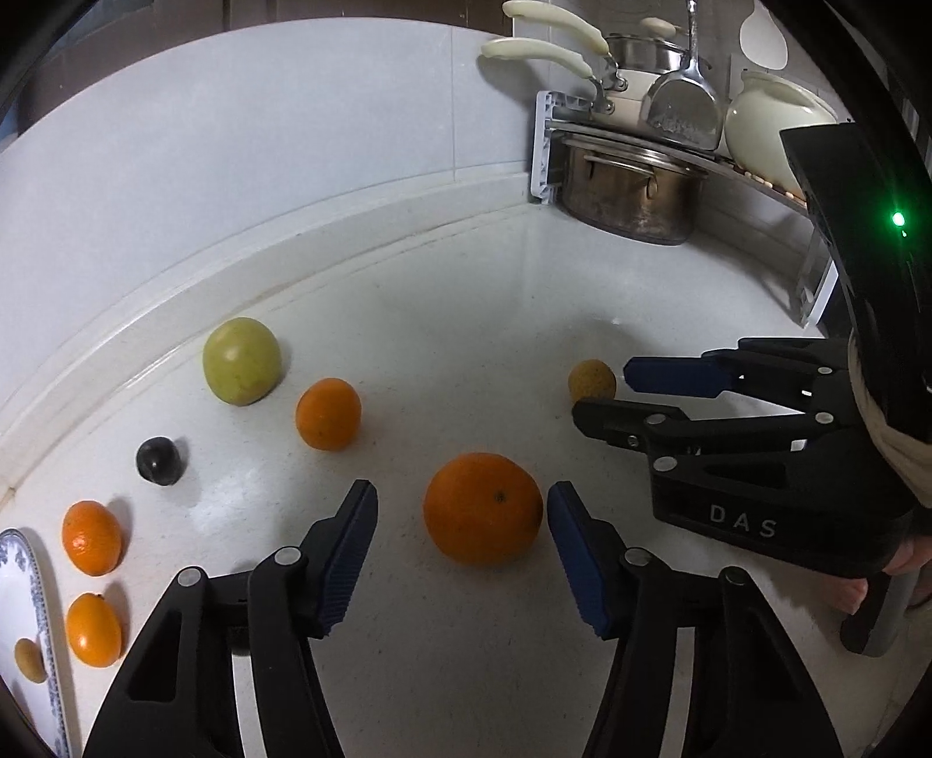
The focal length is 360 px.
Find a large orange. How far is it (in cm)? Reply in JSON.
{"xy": [483, 506], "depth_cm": 10.7}
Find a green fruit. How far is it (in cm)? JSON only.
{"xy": [240, 351], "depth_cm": 16.1}
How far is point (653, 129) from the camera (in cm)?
26.6
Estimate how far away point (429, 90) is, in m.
0.26
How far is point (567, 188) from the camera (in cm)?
38.0
